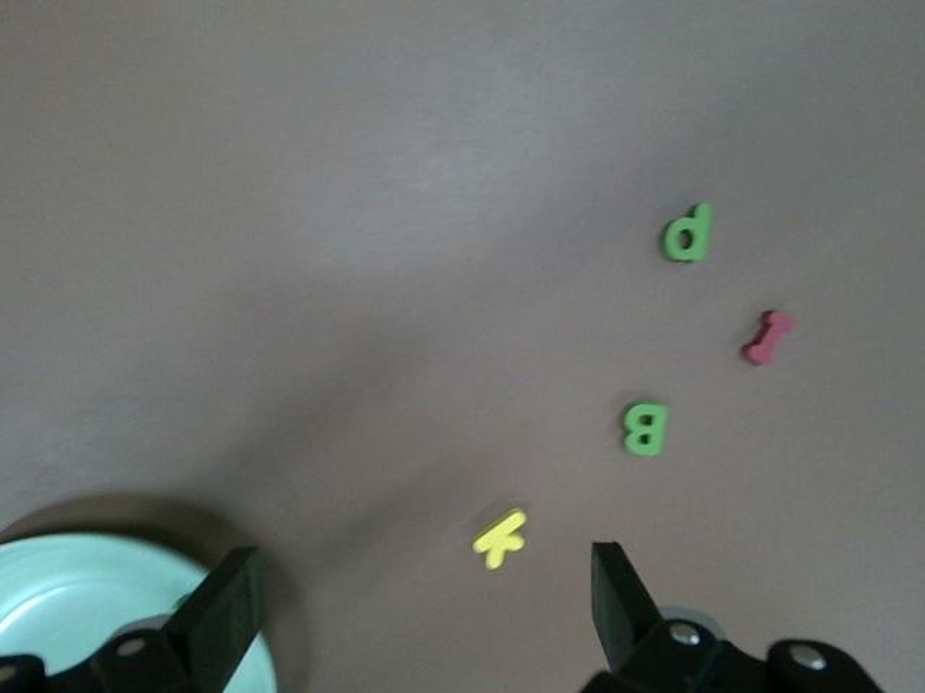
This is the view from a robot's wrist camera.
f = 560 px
Q1. Estimate the camera's range to the green letter located at 646,417. Say it as you would aloud.
A1. thirty-three centimetres

Q2. Estimate the camera's range to the smooth round mint green plate located at 72,588. Say it as you would aloud.
A2. thirty centimetres

Q3. How wide is the green letter located at 646,417, so I know how far to open the claw? Say it as you would aloud.
A3. two centimetres

